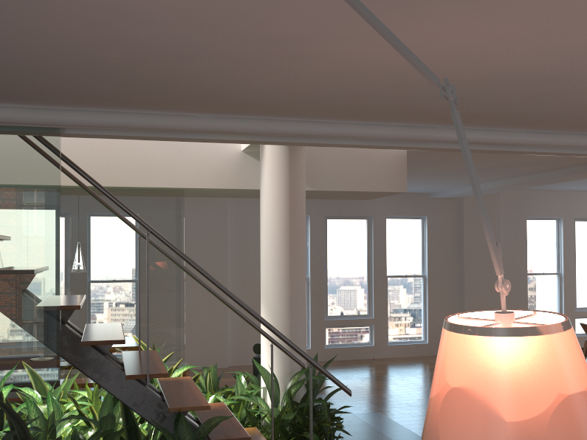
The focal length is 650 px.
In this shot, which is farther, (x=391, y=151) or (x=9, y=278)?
(x=391, y=151)

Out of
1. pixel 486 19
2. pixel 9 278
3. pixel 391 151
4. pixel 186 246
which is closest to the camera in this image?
pixel 486 19

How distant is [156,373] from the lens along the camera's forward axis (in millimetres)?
3066

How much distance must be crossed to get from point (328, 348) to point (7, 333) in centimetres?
813

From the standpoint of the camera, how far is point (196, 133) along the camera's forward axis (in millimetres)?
2969

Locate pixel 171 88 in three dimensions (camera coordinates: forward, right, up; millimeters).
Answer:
(2366, -439, 474)

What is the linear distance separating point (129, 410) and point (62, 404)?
1.23 meters

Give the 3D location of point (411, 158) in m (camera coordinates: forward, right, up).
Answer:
(6.77, 1.21, 0.63)

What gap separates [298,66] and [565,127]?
5.56ft

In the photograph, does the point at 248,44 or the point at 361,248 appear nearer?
the point at 248,44

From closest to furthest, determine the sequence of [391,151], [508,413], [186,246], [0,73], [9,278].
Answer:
[508,413] → [0,73] → [9,278] → [391,151] → [186,246]

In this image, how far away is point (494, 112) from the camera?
284 centimetres

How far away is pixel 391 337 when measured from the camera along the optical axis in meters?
10.8

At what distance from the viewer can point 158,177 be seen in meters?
5.15

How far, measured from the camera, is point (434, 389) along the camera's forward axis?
1.24 metres

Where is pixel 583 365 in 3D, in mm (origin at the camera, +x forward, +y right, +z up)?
(1157, 512, -258)

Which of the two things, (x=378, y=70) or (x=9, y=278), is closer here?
(x=378, y=70)

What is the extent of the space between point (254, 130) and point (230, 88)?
0.51 m

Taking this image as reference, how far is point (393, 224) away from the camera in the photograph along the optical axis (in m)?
11.0

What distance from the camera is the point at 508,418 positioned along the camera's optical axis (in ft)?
3.61

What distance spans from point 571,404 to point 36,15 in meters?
1.48

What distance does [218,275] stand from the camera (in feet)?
32.4

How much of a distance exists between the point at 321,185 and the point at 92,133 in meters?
2.89
